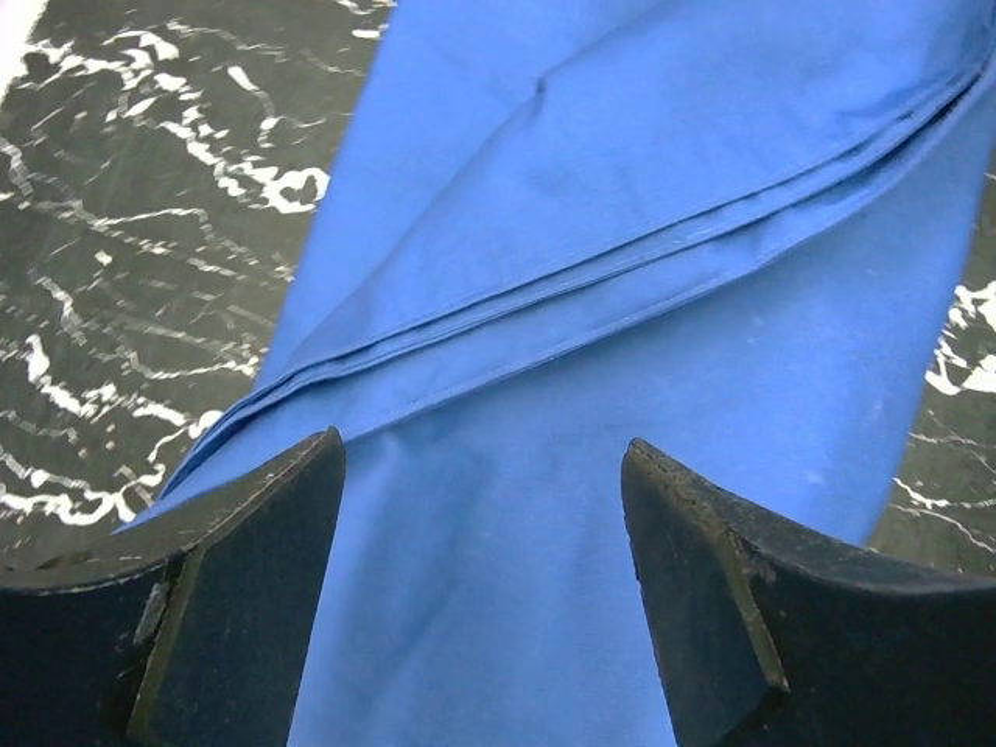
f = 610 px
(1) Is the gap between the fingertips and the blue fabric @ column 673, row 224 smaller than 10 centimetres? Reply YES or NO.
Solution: NO
